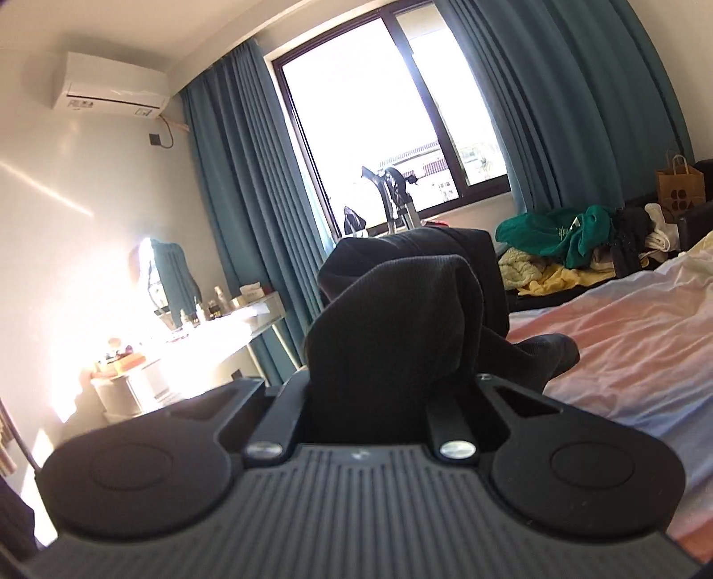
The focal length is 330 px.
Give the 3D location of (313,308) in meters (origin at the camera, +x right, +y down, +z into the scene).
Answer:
(-0.304, 0.197, 2.014)

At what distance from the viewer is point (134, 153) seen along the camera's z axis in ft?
5.19

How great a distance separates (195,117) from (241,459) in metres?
2.58

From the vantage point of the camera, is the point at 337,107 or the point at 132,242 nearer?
the point at 132,242

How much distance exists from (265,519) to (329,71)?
238.0 centimetres

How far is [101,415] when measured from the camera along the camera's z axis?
41.09 inches

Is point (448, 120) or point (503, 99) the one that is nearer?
point (503, 99)

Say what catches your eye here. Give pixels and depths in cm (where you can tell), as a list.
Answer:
- bed (633,352): 39.1 cm
- white dressing table (214,334): 145.5 cm
- paper bag (680,187)
- fabric (553,352)

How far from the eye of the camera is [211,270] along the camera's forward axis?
6.614 feet

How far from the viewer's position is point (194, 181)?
80.89 inches

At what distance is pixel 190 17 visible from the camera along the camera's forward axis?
1.39 meters

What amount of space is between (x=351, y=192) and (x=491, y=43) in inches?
50.22

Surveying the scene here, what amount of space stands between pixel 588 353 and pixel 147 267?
1.85 meters

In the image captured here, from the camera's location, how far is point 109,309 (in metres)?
1.26

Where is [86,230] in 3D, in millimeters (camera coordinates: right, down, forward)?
(-1382, -228, 1216)

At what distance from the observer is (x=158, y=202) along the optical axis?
1722 millimetres

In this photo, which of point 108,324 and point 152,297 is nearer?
point 108,324

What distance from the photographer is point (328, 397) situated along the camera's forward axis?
0.08 m
